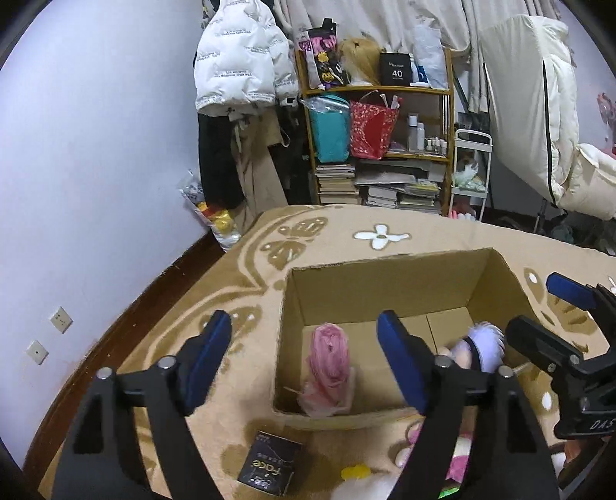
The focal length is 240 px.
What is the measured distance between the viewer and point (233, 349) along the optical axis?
28.6 centimetres

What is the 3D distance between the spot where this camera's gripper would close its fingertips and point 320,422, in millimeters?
91

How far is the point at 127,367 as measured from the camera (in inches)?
10.56

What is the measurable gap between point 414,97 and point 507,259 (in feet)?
3.301

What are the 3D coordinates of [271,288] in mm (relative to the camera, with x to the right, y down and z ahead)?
(-54, 61, 378)

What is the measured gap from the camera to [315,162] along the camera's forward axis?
1.099 metres

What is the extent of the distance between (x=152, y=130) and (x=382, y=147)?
1.050 meters

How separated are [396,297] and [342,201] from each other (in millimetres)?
972

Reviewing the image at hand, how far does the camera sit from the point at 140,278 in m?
0.933

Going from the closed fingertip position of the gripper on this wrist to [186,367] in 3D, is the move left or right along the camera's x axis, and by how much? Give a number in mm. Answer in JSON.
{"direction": "left", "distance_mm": 40}

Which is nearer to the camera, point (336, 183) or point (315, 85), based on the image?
point (315, 85)

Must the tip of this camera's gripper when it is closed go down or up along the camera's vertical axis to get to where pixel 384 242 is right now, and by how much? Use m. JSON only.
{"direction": "up", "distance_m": 0.050}

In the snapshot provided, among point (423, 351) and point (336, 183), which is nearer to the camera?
point (423, 351)

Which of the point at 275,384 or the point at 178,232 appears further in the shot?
the point at 178,232

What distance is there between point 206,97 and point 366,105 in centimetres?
62.3

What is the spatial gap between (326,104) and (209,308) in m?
0.947

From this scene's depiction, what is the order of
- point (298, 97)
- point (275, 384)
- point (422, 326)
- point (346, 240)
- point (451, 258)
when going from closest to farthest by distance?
point (275, 384) → point (451, 258) → point (422, 326) → point (346, 240) → point (298, 97)

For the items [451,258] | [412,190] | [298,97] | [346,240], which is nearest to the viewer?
[451,258]

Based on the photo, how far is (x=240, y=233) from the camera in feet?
3.978

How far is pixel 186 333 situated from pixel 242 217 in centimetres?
90.8

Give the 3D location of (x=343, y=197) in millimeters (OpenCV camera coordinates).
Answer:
(197, -269, 1165)

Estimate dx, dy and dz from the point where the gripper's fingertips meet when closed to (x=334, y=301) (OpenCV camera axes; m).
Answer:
(0.034, 0.023, 0.134)

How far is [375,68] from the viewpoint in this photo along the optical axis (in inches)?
31.40

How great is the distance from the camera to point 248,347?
0.286m

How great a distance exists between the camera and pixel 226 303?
0.372 m

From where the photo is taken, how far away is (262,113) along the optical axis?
0.972 m

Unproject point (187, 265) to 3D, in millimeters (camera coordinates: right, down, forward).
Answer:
(-637, 77, 1179)
